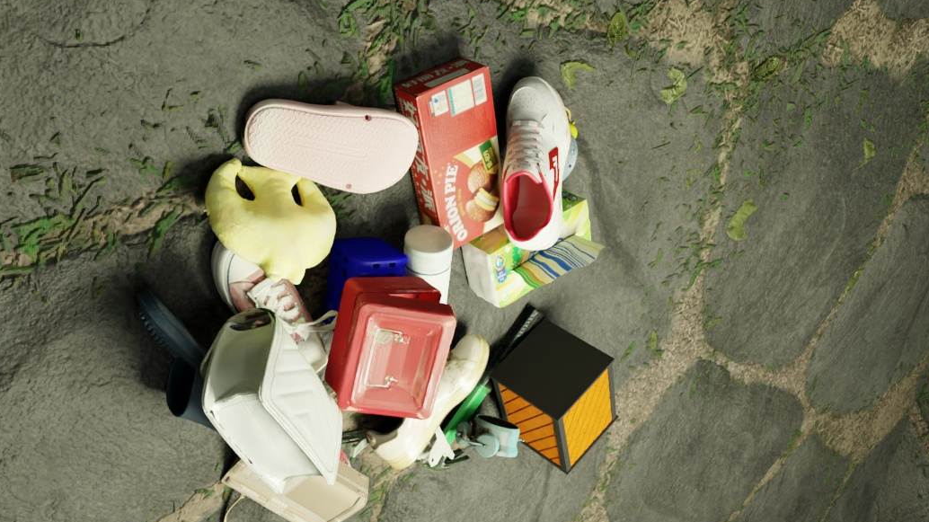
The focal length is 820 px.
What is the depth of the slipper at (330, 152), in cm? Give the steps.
Edges: (243, 132), (415, 156)
Real size across the line of sight: about 20.8 cm
Size in pixels = sqrt((415 - 243)^2 + (156 - 132)^2) = 174 px
Distance = focal length * real size / size in pixels = 820 * 20.8 / 174 = 98.0 cm
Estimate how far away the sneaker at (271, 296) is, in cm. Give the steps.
Edges: (211, 259), (330, 345)
Real size across the line of sight: about 18.5 cm
Size in pixels = sqrt((330 - 211)^2 + (345 - 259)^2) = 147 px
Distance = focal length * real size / size in pixels = 820 * 18.5 / 147 = 103.2 cm
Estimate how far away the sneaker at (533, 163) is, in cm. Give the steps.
Edges: (544, 79), (530, 250)
Real size across the line of sight: about 23.0 cm
Size in pixels = sqrt((544 - 530)^2 + (250 - 79)^2) = 172 px
Distance = focal length * real size / size in pixels = 820 * 23.0 / 172 = 109.7 cm
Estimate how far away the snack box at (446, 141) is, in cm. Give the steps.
Edges: (437, 66), (460, 247)
Real size across the line of sight: about 24.4 cm
Size in pixels = sqrt((460 - 437)^2 + (247 - 66)^2) = 182 px
Distance = focal length * real size / size in pixels = 820 * 24.4 / 182 = 109.9 cm
